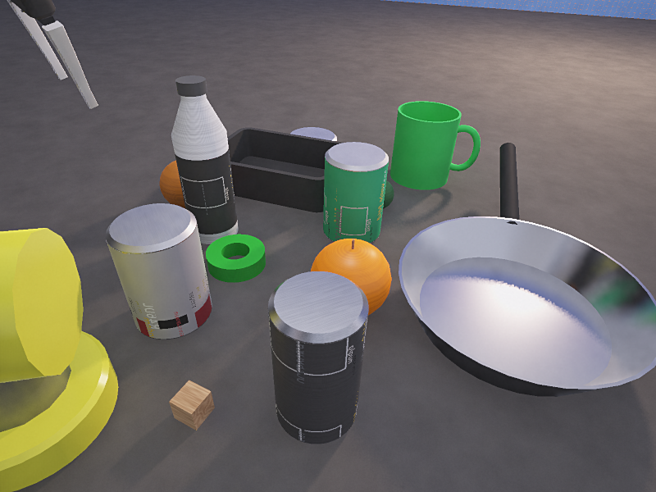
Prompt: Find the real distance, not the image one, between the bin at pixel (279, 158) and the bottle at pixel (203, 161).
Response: 261 mm

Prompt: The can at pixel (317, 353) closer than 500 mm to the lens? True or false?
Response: true

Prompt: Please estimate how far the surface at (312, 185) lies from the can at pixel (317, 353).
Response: 342 mm

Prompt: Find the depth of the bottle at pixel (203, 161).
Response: 462 mm

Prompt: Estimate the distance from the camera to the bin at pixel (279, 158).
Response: 712 mm

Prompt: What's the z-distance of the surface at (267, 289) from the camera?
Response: 464 mm

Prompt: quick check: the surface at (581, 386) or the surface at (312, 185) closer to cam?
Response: the surface at (581, 386)

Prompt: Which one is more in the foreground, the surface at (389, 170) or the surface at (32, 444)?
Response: the surface at (32, 444)

